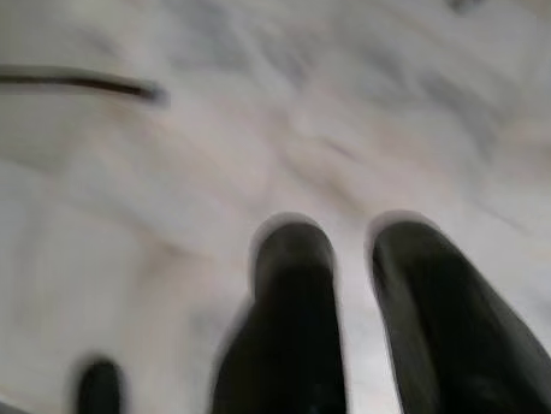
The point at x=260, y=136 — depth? 67.0 cm
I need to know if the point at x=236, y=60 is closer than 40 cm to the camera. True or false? False
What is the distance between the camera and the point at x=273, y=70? 69.7 cm
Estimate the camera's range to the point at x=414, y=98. 68.9 cm
